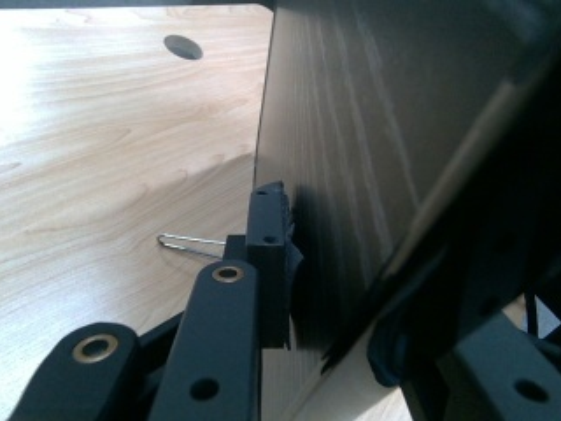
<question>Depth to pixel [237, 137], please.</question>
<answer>About 41.3 centimetres</answer>
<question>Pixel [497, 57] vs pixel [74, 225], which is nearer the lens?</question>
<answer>Pixel [497, 57]</answer>
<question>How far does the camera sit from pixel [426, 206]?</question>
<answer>About 4.3 centimetres</answer>
